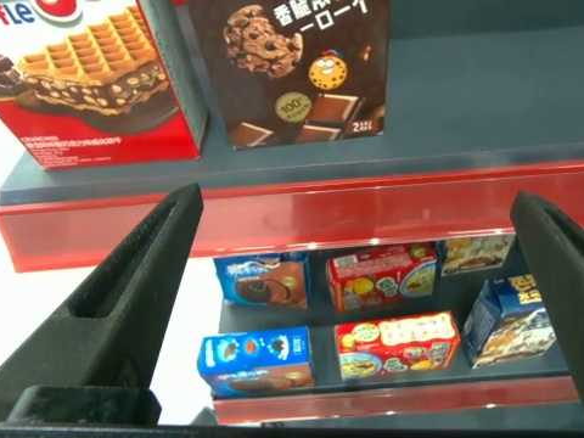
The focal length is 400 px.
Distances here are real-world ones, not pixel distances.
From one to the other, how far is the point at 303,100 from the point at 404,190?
2.78 inches

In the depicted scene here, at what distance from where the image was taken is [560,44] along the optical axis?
0.890 ft

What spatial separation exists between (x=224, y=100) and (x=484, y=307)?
1.269 ft

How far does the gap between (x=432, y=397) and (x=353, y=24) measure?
482 millimetres

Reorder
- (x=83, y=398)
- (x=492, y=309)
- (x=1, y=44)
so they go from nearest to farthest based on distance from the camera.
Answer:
(x=83, y=398) → (x=1, y=44) → (x=492, y=309)

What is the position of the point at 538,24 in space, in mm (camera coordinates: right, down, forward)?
(191, -151, 293)

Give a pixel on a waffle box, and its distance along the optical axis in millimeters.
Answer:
(82,73), 191 millimeters

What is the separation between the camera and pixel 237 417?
519 mm

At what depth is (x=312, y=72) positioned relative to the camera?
19.7 cm

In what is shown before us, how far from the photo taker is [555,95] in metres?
0.231

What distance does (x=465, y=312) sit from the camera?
542mm

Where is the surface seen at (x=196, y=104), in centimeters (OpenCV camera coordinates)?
(-5.3, -6.5, 23.2)

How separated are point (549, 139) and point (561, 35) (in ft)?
0.435

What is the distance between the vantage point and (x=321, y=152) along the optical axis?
8.66 inches

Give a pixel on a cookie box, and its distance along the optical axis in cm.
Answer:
[296, 67], 19.4 cm

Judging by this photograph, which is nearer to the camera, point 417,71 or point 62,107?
point 62,107

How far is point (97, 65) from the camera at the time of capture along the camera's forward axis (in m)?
0.188

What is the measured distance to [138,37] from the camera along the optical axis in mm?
180

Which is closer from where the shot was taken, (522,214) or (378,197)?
(522,214)
